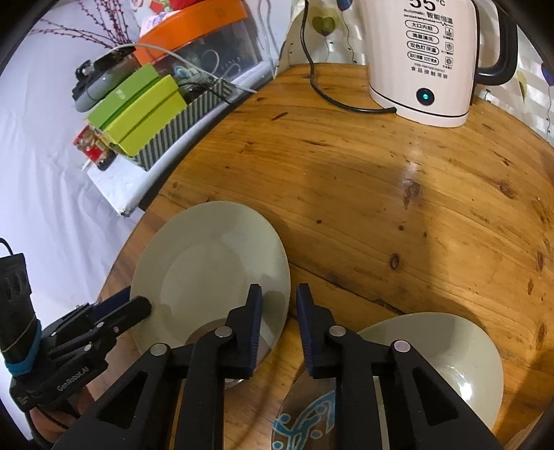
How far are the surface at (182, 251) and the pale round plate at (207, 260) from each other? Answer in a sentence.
They're about 3.0 cm apart.
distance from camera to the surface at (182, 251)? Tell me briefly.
Estimated at 17.2 cm.
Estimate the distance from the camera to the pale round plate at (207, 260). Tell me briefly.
Around 16.1 cm.
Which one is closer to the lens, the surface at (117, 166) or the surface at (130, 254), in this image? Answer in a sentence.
It looks like the surface at (130, 254) is nearer.
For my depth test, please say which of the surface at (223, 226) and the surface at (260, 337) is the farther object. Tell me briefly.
Probably the surface at (223, 226).
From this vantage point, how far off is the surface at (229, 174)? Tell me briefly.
Around 21.4 cm.
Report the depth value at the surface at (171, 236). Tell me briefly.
Roughly 17.5 cm from the viewpoint.
